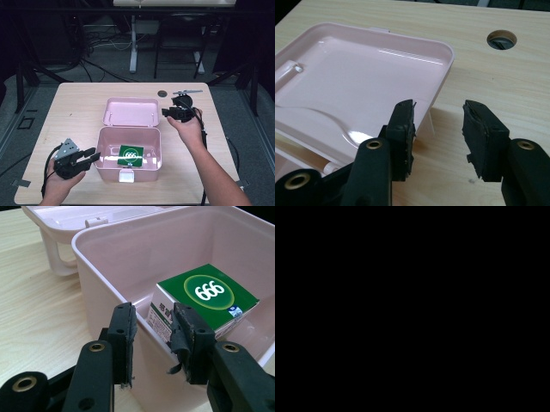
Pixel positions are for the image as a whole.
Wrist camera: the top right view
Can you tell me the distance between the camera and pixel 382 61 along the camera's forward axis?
0.24 meters

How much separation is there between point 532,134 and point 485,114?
0.643 feet

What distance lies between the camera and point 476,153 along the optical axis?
0.08m

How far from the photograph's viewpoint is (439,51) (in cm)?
21.1

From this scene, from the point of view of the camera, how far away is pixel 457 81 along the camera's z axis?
29.6cm

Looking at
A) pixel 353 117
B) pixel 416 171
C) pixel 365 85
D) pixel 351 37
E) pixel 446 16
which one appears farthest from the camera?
pixel 446 16

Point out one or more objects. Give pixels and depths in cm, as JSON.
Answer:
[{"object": "open pink lid", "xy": [347, 81], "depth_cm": 23.0}, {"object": "pale wooden worktop", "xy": [541, 81], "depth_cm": 26.4}]

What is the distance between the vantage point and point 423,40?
8.45 inches

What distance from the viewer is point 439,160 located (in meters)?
0.24

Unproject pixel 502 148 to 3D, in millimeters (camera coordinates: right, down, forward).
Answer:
(35, 18, 71)

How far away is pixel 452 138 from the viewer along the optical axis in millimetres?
255

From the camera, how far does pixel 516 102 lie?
25.8cm

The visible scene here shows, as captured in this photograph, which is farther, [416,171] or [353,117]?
[416,171]

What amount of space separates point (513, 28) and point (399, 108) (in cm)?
32.9

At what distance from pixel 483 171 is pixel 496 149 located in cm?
1.1

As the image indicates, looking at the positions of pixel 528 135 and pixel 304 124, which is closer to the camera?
pixel 304 124

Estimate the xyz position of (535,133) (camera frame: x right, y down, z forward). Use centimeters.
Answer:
(15.9, 3.9, 23.2)

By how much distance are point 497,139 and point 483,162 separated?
0.47 inches
